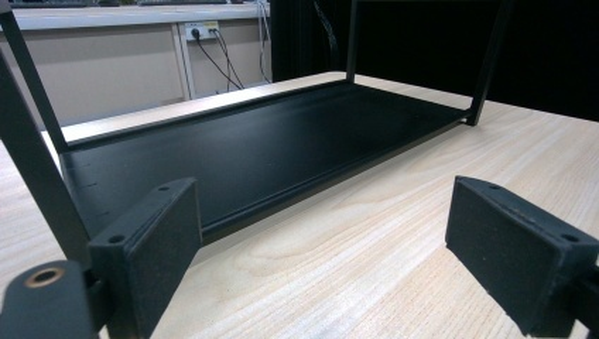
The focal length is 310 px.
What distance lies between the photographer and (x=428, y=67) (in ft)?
3.29

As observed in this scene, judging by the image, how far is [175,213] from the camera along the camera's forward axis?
81mm

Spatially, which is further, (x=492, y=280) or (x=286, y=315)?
(x=286, y=315)

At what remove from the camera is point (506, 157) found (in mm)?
409

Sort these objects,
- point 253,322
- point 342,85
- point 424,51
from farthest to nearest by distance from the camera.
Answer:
point 424,51 > point 342,85 > point 253,322

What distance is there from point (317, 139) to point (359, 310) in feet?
0.85

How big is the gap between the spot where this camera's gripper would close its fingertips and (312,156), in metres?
0.27

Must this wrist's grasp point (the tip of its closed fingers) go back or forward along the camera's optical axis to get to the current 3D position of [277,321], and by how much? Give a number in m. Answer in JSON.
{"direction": "forward", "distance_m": 0.090}

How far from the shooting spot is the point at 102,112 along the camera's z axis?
1.24 meters

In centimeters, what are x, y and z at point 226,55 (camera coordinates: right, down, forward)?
(-34.4, -53.9, 144.1)

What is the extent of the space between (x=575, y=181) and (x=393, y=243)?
0.854ft

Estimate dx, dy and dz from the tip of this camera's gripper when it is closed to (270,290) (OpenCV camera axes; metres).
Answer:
(-0.031, 0.081, 0.113)

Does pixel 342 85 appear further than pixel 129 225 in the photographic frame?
Yes

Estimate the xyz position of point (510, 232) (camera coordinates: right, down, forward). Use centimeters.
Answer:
(5.1, 1.5, 7.4)

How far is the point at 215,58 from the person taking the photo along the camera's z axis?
1.42m

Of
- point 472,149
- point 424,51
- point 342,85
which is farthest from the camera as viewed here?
point 424,51

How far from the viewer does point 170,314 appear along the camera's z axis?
21.0 cm

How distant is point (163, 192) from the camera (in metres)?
0.09

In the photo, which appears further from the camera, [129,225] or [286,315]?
[286,315]

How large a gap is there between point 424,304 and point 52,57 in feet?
4.56

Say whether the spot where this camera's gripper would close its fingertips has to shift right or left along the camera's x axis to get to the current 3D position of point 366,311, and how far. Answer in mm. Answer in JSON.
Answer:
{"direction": "right", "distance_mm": 36}

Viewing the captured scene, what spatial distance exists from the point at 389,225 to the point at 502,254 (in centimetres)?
21.8

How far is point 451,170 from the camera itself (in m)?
0.38

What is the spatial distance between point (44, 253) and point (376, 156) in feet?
1.15

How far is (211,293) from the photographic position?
224mm

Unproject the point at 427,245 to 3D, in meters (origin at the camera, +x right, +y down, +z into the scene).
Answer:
(0.111, 0.065, 0.266)
